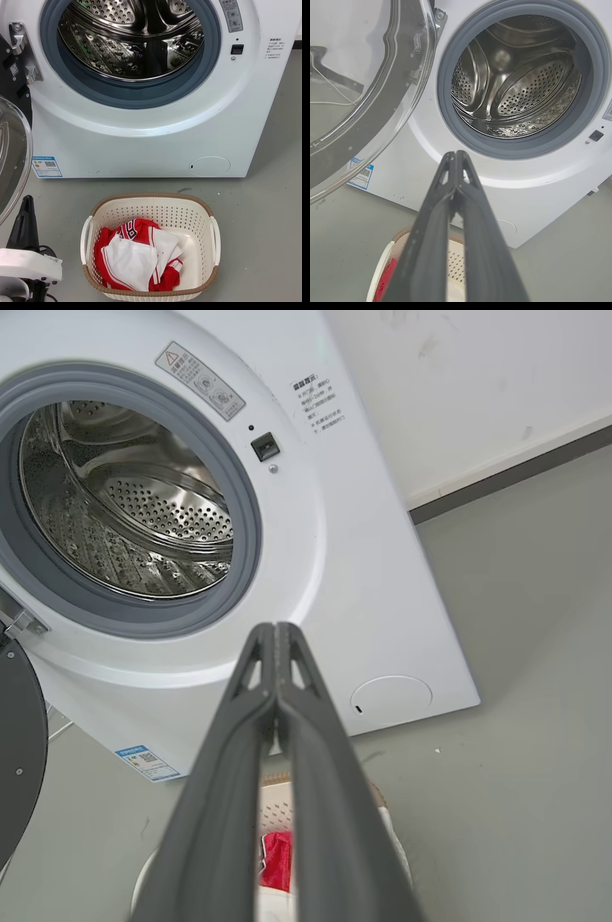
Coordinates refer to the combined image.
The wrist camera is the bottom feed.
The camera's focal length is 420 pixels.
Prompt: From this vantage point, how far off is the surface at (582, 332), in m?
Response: 0.831 metres

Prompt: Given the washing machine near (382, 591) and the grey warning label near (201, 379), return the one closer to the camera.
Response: the grey warning label

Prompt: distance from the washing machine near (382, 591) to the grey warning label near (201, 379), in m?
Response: 0.285 metres

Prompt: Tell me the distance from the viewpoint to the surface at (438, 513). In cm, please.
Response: 107.4 centimetres

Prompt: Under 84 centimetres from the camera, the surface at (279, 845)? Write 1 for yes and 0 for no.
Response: 1

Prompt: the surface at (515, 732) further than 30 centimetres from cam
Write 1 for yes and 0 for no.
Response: 1

